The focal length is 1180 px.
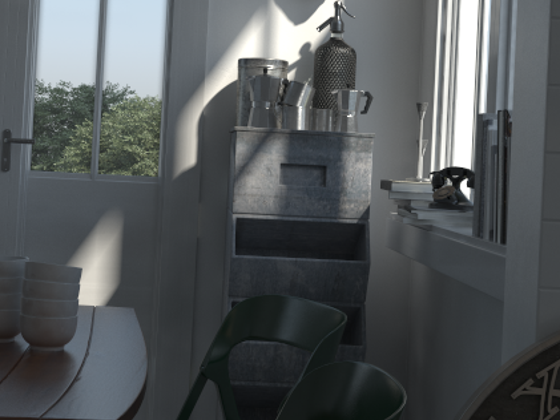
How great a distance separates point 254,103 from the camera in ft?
14.9

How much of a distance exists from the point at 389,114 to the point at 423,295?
30.7 inches

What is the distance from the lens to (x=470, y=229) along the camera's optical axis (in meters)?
3.71

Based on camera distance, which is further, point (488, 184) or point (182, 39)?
point (182, 39)

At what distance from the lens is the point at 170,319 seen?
4.90 metres

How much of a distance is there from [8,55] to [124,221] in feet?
2.75

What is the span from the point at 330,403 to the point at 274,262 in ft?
5.32

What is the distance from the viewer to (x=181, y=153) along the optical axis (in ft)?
16.0

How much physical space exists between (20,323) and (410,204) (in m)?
1.73

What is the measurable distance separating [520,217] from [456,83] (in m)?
1.86

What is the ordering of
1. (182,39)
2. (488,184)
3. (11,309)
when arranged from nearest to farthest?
(11,309)
(488,184)
(182,39)

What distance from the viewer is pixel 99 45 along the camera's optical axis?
489cm

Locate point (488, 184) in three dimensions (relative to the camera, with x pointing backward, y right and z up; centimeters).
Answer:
(-322, 56, 7)

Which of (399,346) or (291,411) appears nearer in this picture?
(291,411)

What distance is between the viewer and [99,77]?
4888 mm

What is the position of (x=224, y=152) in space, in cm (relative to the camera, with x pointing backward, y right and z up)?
(-490, -23, 24)

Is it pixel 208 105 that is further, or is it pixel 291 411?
pixel 208 105

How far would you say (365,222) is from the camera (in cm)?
430

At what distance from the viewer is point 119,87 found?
4.91 metres

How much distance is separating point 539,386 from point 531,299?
0.68 feet

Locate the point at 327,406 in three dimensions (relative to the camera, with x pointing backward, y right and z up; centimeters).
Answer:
(-262, 10, -43)

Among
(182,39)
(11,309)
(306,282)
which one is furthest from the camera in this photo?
(182,39)

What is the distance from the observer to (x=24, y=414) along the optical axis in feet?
7.07
